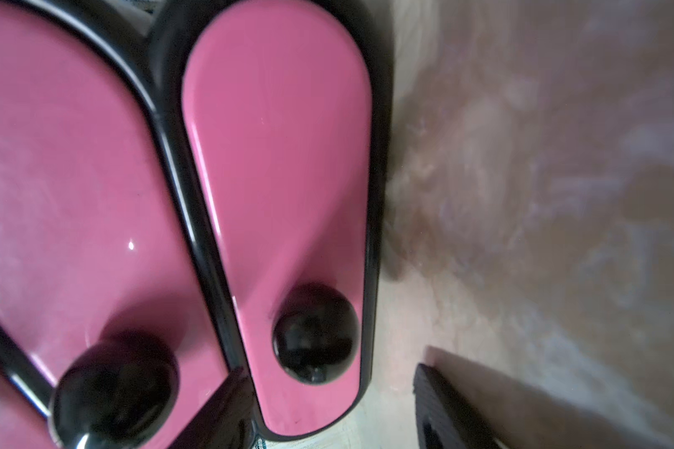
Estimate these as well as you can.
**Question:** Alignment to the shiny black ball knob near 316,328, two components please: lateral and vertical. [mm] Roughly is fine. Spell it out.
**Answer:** five millimetres left; twenty-three millimetres up

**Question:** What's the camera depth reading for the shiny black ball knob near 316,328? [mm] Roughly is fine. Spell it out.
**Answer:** eighty-six millimetres

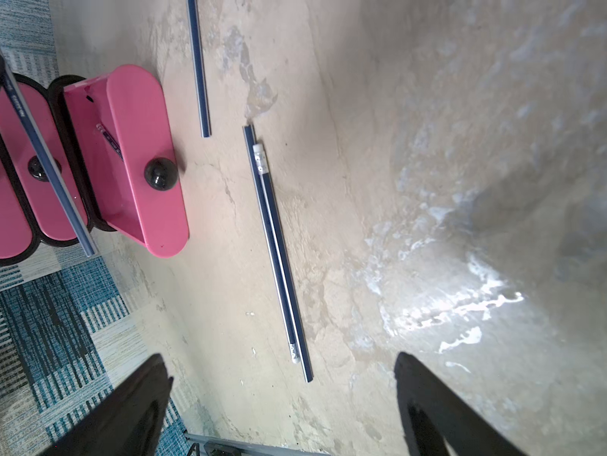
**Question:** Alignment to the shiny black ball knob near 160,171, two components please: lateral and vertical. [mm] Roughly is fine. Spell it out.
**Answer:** one hundred eighteen millimetres left; twenty-one millimetres up

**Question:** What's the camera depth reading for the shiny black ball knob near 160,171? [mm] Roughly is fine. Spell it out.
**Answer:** two hundred forty-six millimetres

